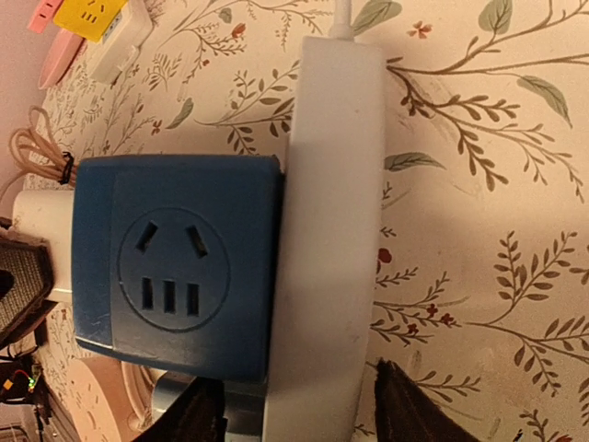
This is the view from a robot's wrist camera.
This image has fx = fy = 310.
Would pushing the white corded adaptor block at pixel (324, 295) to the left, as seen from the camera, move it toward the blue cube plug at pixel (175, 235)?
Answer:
Yes
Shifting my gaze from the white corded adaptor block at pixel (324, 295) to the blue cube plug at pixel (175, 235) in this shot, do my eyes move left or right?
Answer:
Left
